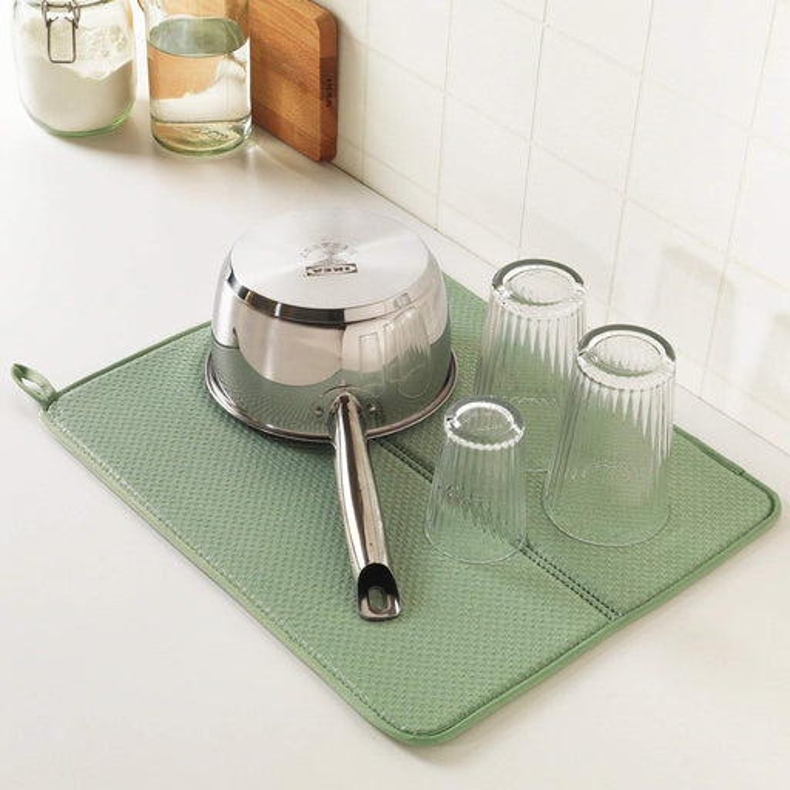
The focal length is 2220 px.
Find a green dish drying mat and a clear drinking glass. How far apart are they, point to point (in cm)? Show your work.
Green dish drying mat: pixel (304, 540), depth ≈ 158.1 cm
Clear drinking glass: pixel (614, 440), depth ≈ 156.8 cm
Offset in the image plane ≈ 23.0 cm
Depth offset = 158.1 − 156.8 = 1.3 cm
Total distance = √(offset in the image plane² + depth offset²) = √(23.0² + 1.3²) = 23.0 cm
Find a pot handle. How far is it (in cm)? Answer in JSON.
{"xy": [361, 513], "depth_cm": 155.0}
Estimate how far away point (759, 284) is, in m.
1.628
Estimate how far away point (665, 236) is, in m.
1.688
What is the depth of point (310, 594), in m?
1.539
